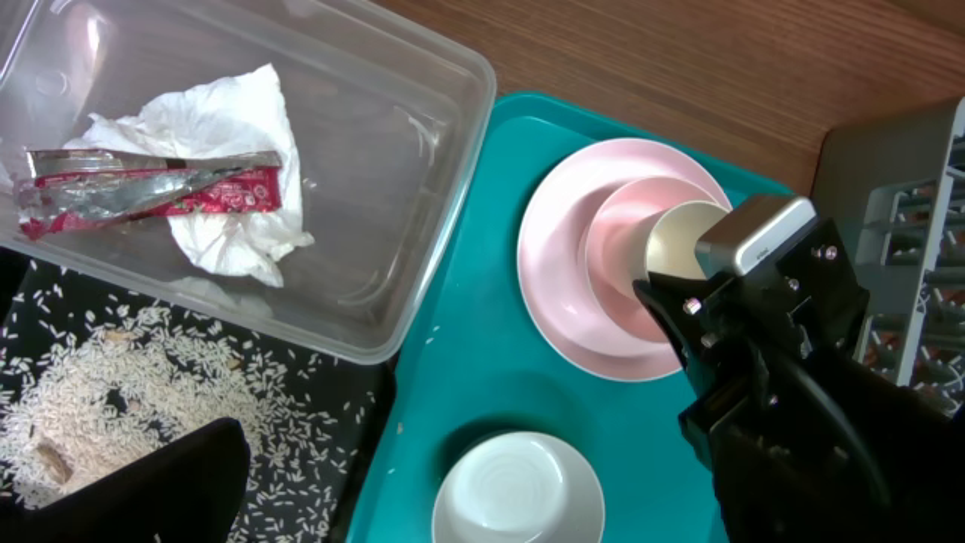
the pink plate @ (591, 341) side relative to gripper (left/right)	Right
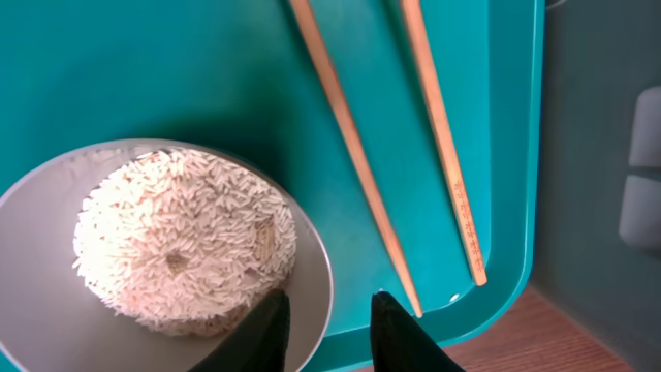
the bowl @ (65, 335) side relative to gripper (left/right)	Left
